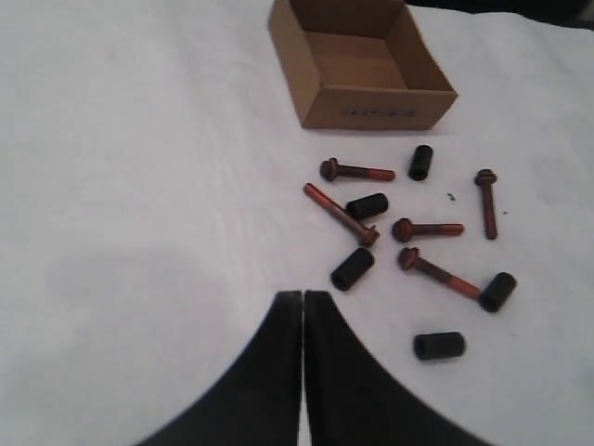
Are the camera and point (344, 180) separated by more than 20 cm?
Yes.
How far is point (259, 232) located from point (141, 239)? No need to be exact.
Roughly 8 cm.
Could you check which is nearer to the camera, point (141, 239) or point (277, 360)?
Point (277, 360).
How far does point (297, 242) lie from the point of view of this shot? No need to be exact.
Roughly 34 cm.
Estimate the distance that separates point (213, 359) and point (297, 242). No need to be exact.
Roughly 10 cm.
